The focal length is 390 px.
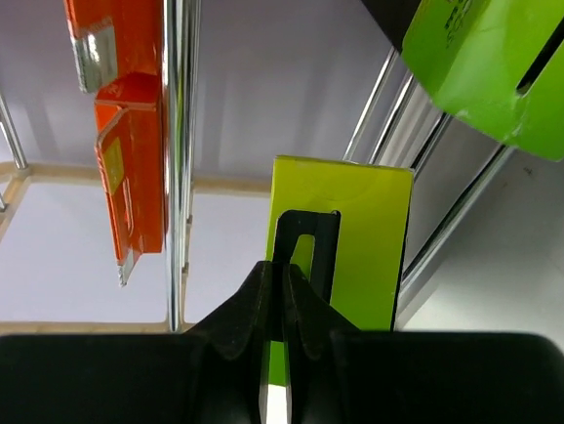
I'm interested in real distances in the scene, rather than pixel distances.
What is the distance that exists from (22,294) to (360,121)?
1.083 feet

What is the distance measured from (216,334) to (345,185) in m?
0.085

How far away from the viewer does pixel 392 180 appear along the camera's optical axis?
0.145 meters

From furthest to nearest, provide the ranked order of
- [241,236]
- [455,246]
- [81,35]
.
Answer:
[241,236], [455,246], [81,35]

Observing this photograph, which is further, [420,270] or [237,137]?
[237,137]

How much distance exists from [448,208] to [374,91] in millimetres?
141

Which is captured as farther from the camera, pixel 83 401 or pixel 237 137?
pixel 237 137

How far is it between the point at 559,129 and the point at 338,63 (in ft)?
0.778

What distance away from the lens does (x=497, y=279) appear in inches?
8.77

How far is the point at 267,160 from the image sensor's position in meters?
0.414

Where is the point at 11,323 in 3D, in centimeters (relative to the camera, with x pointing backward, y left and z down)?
(-27.8, 20.0, 8.3)

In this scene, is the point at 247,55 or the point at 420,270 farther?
the point at 247,55

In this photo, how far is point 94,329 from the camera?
28.6 centimetres

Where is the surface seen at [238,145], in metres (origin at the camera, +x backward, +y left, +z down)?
(-0.396, 0.045, -0.069)

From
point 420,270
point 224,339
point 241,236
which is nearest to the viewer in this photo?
point 224,339

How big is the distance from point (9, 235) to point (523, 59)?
38.7cm

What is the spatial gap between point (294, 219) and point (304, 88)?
0.244m

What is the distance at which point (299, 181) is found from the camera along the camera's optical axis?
146 mm

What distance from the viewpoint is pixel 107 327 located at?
28.9 centimetres

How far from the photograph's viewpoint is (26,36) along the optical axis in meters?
0.303

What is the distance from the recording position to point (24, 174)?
36.9 cm

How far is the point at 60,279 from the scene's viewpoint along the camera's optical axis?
1.023ft

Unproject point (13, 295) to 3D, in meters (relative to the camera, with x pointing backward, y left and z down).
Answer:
(-0.294, 0.210, 0.065)
